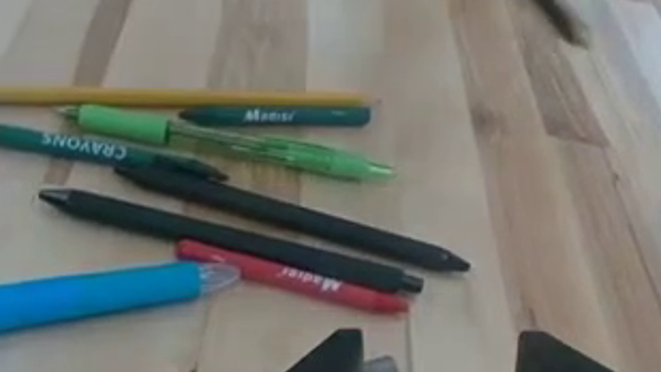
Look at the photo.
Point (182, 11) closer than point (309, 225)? no
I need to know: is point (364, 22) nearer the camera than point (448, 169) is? no
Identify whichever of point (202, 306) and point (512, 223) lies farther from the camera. point (512, 223)
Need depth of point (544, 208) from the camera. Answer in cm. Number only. 32.7
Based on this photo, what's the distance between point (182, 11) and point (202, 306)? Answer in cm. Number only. 18.4
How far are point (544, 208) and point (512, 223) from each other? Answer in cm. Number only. 2.4
